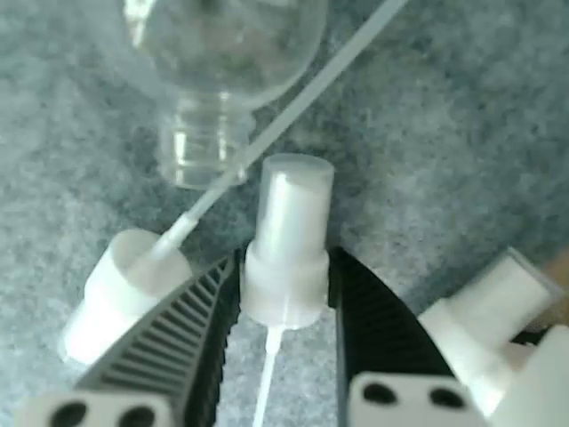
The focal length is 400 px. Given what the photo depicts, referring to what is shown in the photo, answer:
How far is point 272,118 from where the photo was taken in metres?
0.11

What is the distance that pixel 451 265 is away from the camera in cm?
12.7

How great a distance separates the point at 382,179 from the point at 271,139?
0.03 meters

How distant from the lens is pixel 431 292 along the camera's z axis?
5.18 inches

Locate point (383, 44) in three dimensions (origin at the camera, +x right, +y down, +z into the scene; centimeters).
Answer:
(2.5, -4.3, 10.0)

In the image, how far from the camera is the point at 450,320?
0.12 m

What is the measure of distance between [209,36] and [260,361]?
0.11 metres

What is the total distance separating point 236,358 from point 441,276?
7.7cm

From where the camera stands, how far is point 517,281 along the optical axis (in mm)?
119

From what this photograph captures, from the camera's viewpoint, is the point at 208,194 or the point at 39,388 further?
the point at 39,388

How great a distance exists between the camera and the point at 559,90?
4.12 inches

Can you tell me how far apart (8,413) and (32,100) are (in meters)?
0.13

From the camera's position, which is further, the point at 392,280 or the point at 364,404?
the point at 392,280

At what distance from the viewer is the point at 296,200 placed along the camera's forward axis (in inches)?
4.02

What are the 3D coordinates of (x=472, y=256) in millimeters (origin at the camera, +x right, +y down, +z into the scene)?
(59, 13, 125)

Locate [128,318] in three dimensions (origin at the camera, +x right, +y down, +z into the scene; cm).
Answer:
(-4.5, 3.0, 11.8)

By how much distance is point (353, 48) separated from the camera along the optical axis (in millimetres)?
101

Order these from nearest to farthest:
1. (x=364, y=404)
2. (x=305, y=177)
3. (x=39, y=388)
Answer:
(x=364, y=404), (x=305, y=177), (x=39, y=388)

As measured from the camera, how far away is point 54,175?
116mm

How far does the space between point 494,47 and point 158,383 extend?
0.362 feet

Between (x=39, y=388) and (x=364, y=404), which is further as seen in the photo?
(x=39, y=388)

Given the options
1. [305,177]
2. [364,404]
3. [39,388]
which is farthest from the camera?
[39,388]

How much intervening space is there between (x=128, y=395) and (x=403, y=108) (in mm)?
92
